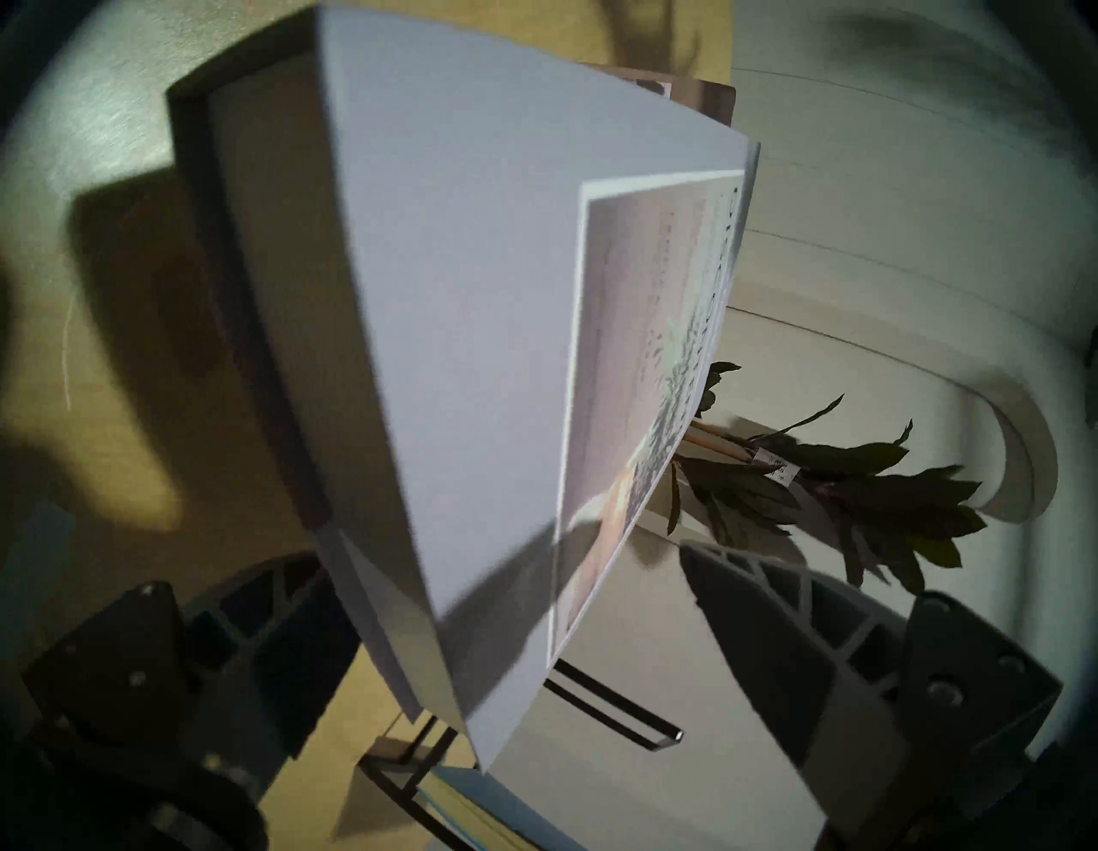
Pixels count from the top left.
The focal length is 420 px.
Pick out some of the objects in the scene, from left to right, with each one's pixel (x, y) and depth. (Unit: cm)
1. blue book: [485, 791], 21.4 cm
2. brown box: [715, 101], 19.2 cm
3. green leafy plant: [879, 521], 100.1 cm

